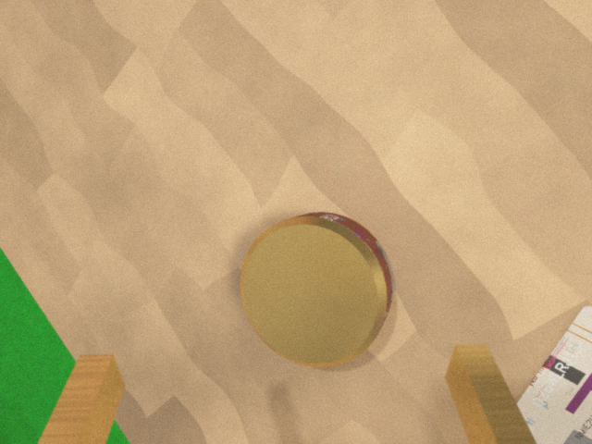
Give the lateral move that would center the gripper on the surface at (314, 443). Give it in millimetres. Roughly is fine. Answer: 17 mm to the right or so.
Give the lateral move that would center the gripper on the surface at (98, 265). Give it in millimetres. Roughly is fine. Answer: 144 mm to the left or so.
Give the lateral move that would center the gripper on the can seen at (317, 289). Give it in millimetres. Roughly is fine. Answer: 17 mm to the right or so.
